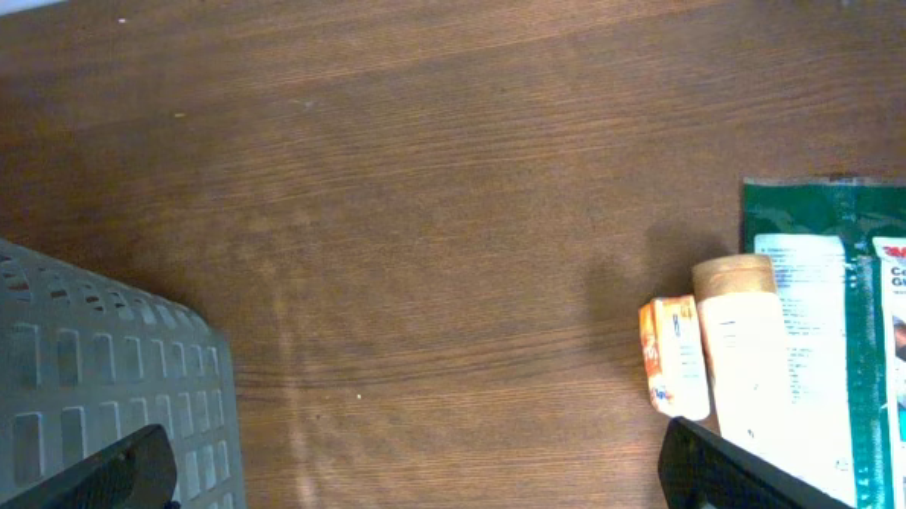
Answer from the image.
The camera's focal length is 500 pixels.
fingertips to the grey perforated basket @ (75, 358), forward component along the tool axis only? A rough figure will do.
Answer:
112 mm
how much to nudge the hand left or right for the grey perforated basket
A rough figure will do.
Answer:
156 mm left
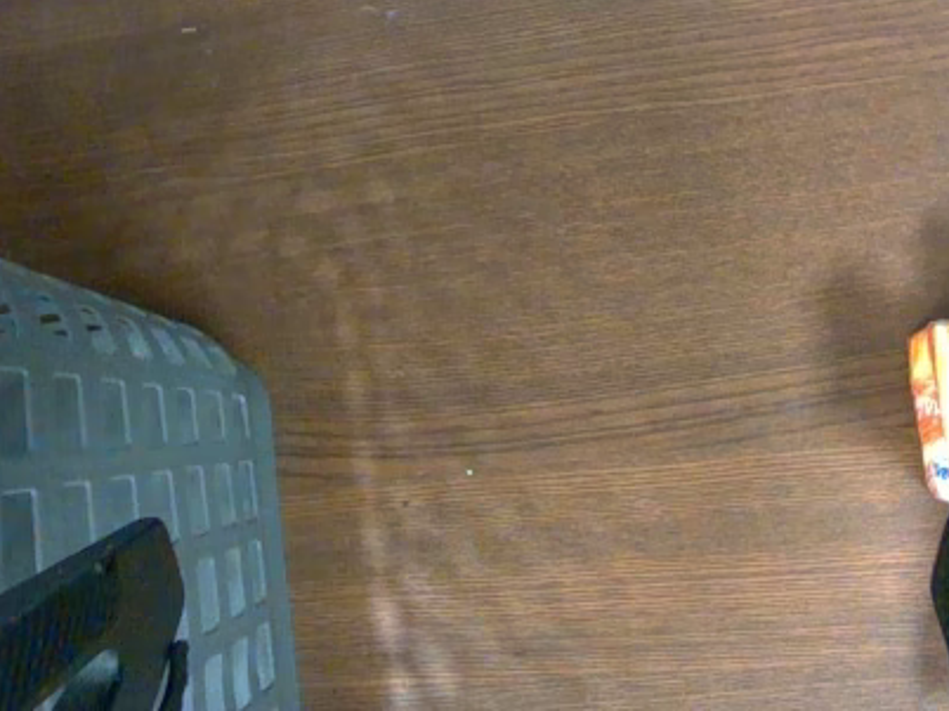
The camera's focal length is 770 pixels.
fingertips to the grey perforated basket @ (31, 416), forward component along the tool axis only? A rough figure will do.
Answer:
112 mm
how much to nudge the hand left or right for the grey perforated basket
A rough figure will do.
Answer:
155 mm left
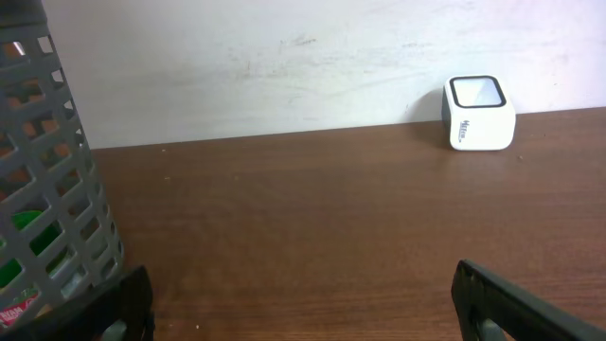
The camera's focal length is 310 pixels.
fingertips to the grey perforated basket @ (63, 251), forward component along the tool axis only? A rough figure will do.
Answer:
123 mm
how much to nudge the hand left or right for the grey perforated basket
A rough figure will do.
Answer:
196 mm left
